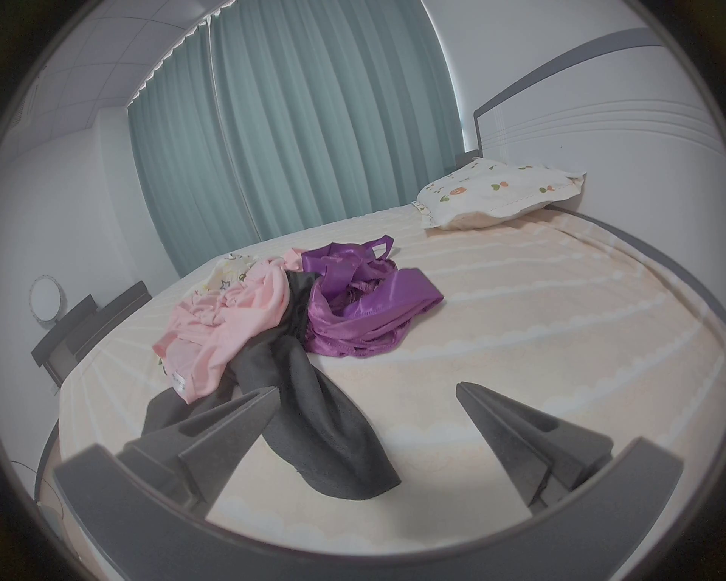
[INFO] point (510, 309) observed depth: 18.9 cm
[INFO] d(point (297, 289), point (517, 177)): 58.6 cm
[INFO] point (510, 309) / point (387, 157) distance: 136.1 cm
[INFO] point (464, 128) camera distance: 95.3 cm
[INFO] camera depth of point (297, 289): 23.7 cm
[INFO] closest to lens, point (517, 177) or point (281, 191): point (517, 177)
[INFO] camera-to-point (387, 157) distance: 118.2 cm
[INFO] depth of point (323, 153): 120.7 cm
